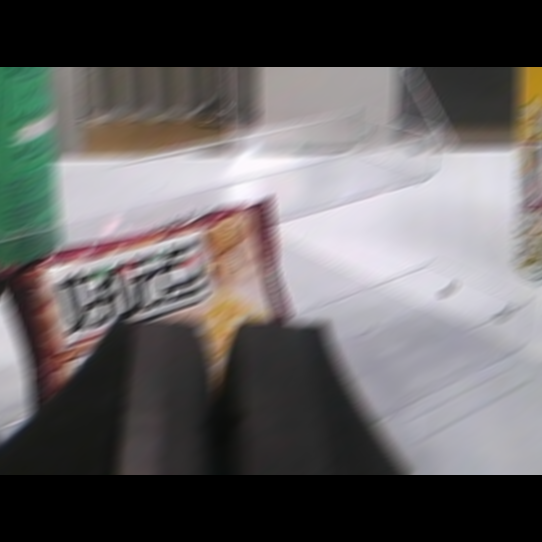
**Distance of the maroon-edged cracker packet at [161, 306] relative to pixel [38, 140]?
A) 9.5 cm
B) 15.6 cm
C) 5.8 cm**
A)

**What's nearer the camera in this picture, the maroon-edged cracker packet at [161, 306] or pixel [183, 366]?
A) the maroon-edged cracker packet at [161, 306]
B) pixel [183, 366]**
B)

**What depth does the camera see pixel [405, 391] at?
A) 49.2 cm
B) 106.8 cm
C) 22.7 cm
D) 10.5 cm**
A)

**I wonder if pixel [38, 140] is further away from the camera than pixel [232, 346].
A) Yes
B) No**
A)

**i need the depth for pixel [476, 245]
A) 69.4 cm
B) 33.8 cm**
A)

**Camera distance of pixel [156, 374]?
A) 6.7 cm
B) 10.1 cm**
B)

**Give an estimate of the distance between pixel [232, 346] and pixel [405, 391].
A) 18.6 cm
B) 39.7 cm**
B)

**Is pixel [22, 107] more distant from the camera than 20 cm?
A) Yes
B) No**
A)

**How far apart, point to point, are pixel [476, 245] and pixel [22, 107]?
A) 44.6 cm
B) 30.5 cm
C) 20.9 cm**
A)

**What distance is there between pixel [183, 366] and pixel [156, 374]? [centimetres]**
0.5 cm

